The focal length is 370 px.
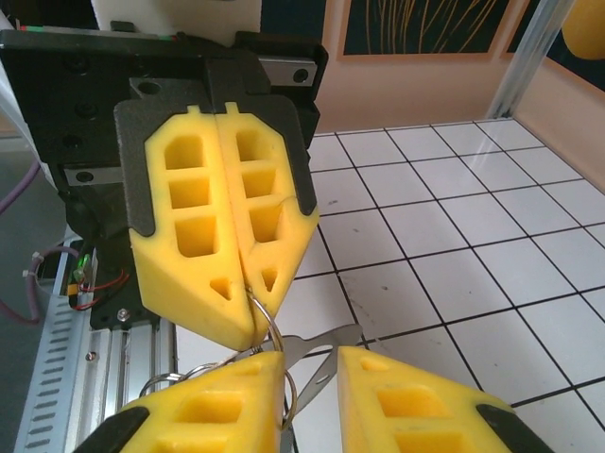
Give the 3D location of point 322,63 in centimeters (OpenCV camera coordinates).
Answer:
(0.8, -6.4, 14.2)

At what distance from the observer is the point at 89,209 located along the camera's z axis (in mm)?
348

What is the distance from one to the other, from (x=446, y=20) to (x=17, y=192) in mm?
716

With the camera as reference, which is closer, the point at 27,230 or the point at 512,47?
the point at 27,230

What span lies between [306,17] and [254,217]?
61.8cm

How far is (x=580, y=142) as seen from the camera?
69.4cm

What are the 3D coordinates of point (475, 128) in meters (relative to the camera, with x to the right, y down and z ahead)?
(0.347, -0.204, 0.745)

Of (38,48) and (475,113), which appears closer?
(38,48)

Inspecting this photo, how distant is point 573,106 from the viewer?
69.9 centimetres

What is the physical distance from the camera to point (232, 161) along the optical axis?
10.2 centimetres

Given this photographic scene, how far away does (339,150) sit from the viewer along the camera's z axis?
2.163 feet

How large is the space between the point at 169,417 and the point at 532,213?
0.647 metres

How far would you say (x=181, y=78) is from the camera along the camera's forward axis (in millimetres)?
116

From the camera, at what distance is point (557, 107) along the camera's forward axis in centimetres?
73.1

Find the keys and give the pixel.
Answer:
(326,343)

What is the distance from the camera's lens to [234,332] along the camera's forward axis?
0.308ft

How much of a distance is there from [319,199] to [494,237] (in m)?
0.260

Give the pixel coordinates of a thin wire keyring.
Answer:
(276,334)
